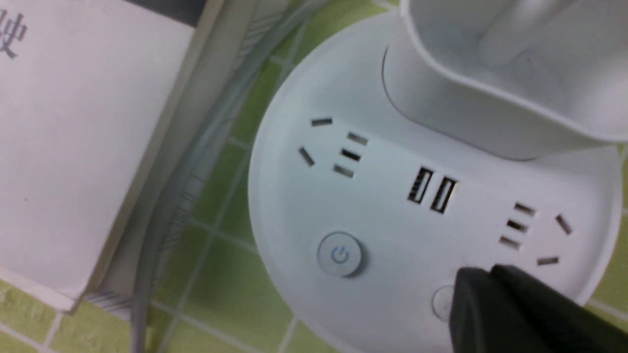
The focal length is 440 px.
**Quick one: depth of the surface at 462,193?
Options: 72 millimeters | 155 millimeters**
155 millimeters

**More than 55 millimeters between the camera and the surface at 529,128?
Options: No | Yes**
Yes

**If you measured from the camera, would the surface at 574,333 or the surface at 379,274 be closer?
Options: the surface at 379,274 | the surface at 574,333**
the surface at 574,333

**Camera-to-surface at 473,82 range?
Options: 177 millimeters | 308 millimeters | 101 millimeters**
101 millimeters

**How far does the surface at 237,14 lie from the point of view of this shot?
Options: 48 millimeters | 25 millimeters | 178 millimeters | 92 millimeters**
178 millimeters

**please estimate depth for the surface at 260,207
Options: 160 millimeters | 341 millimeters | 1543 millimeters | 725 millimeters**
160 millimeters

